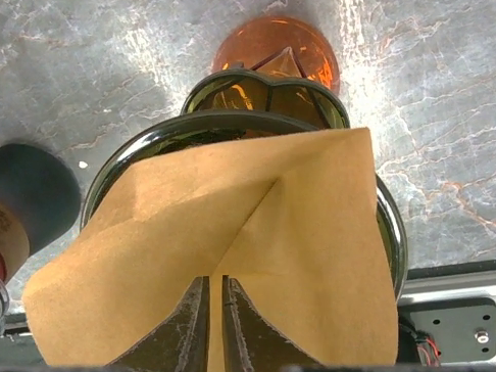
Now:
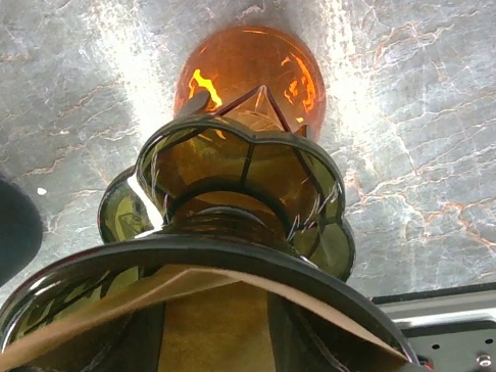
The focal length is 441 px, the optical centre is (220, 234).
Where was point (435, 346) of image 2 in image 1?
[436, 321]
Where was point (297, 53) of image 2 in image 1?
[315, 40]
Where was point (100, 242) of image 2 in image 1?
hidden
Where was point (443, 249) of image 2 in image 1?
[443, 227]
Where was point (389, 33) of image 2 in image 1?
[394, 26]
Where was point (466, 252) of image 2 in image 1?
[464, 230]
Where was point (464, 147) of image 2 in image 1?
[461, 130]
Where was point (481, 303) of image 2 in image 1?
[479, 281]
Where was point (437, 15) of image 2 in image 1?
[435, 11]
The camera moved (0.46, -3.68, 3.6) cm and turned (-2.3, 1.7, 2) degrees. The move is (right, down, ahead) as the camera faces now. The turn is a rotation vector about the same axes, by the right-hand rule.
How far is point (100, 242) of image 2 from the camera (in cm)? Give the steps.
In image 1: hidden, so can't triangulate
Estimated depth ≈ 34.8 cm
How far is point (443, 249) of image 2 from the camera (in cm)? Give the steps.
In image 1: (443, 227)
Lens distortion: small
Without the rotation = (443, 227) rotated by (2.3, -1.7, -2) degrees = (427, 202)
Parallax in y = 202 − 249 = -47 px
Pixels from centre = 202 − 234 = -32 px
Depth = (focal length × move down − pixels from centre × move ahead) ÷ parallax = (441 × (-3.68) − (-32) × 3.6) ÷ (-47) = (-1622.88 − (-115.2)) ÷ (-47) = -1507.68 ÷ (-47) = 32.1 cm
